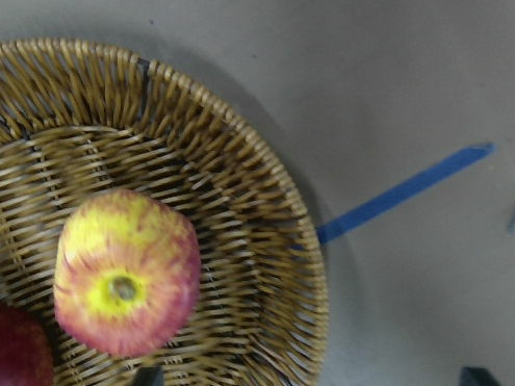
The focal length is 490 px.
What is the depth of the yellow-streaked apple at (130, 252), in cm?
23.6
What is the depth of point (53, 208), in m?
0.267
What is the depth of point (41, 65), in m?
0.232
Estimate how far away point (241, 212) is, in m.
0.269
